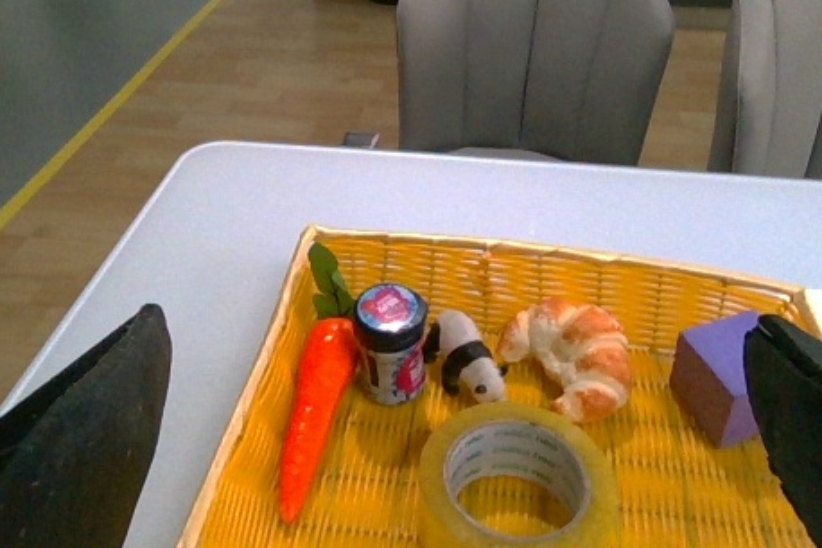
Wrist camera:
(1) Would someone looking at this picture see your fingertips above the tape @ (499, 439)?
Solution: yes
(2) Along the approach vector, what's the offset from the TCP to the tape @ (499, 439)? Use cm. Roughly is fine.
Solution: 22
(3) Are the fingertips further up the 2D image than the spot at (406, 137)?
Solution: no
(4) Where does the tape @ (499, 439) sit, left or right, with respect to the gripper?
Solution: right
